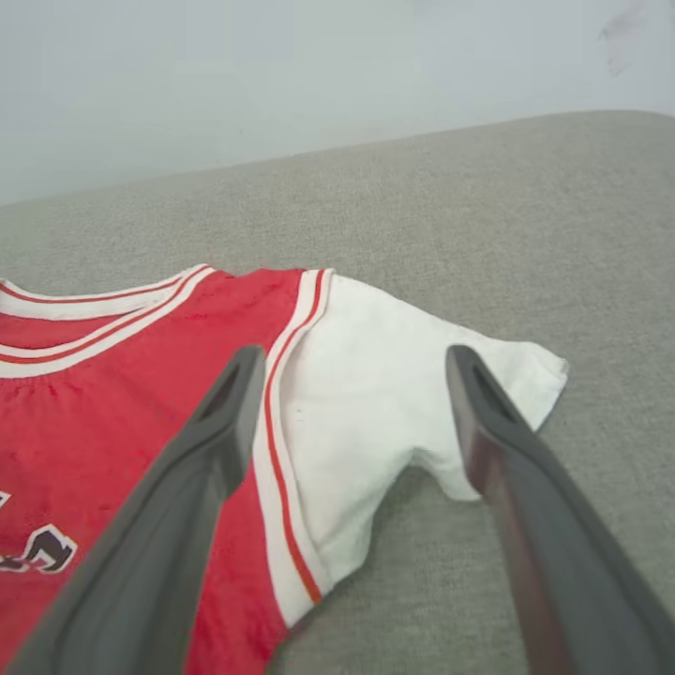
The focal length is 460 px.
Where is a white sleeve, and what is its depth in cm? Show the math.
Location: (367, 418)
Edges: (323, 562), (452, 324)
Size in the image = √((452 - 323)² + (562 - 324)²) = 271 px
Physical size ≈ 11.9 cm
Depth = focal length · physical size / size in the image = 460 · 11.9 / 271 = 20.2 cm
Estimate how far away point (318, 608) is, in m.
0.161
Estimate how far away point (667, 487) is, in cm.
17.1
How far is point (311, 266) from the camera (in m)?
0.277
